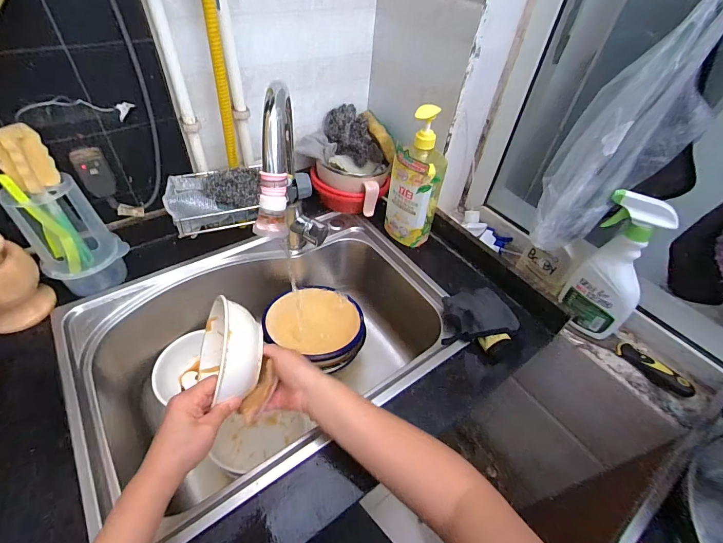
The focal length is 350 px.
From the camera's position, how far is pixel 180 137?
610mm

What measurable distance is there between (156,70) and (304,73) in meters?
0.264

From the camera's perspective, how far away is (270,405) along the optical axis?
460 millimetres

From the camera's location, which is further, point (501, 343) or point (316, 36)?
point (316, 36)

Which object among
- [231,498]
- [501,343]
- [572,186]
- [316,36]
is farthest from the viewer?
[316,36]

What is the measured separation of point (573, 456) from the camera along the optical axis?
71.1 cm

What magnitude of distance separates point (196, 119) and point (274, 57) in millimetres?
182

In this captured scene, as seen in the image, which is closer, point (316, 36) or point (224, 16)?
point (224, 16)

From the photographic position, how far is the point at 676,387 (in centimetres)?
54.6

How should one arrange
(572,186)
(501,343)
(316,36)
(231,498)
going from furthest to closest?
(316,36), (501,343), (572,186), (231,498)

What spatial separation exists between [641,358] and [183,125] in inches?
33.73

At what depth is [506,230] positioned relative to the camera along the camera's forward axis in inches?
30.72

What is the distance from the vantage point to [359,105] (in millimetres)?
795

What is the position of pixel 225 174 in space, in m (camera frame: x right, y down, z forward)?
(-0.219, -0.156, 0.566)

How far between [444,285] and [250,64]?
573 millimetres

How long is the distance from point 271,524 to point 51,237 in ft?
1.656

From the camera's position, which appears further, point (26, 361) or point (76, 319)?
point (26, 361)

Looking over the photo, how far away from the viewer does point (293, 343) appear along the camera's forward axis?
26.10 inches

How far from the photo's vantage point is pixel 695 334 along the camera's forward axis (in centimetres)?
68.8

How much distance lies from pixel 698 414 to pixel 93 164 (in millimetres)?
992

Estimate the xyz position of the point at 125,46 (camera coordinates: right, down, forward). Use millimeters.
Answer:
(-338, -322, 501)

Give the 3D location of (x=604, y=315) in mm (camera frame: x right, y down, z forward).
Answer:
(397, 72, 573)

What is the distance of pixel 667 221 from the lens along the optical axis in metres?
0.480
